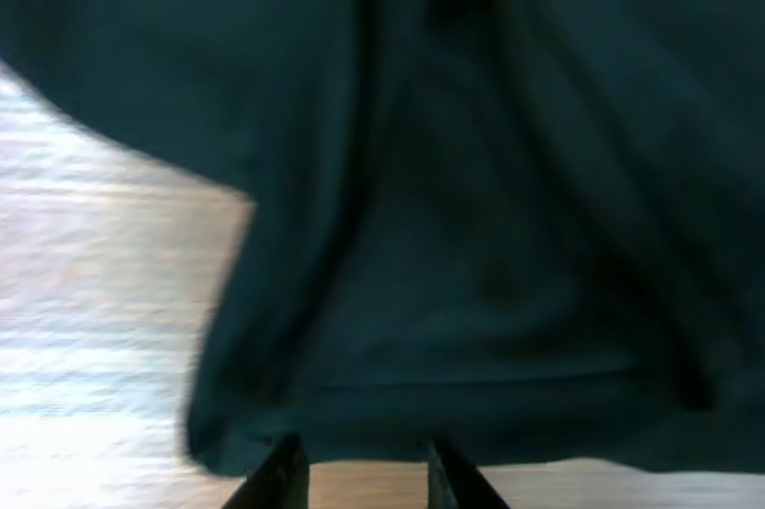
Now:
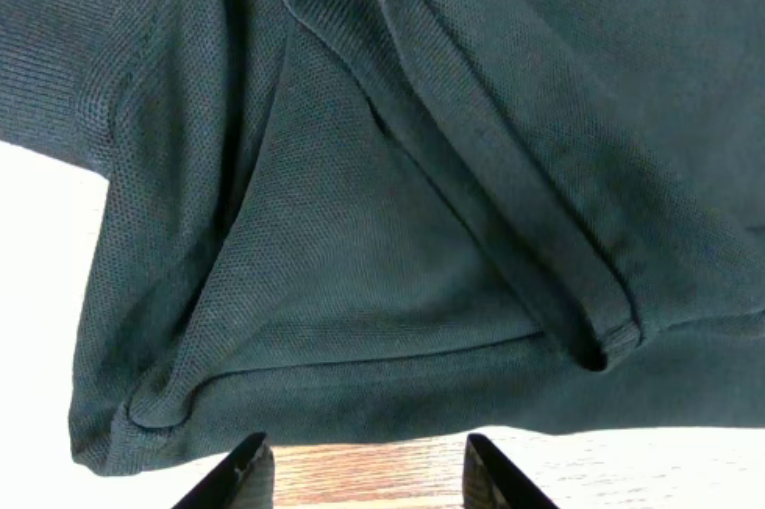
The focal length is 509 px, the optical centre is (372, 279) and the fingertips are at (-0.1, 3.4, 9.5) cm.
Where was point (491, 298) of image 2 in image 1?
[594, 329]
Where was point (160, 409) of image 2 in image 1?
[269, 418]
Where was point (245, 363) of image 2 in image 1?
[342, 378]
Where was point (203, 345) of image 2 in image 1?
[313, 359]
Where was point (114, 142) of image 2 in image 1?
[256, 169]
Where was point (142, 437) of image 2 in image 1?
[253, 444]
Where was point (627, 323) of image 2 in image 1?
[738, 362]
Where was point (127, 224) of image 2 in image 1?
[262, 241]
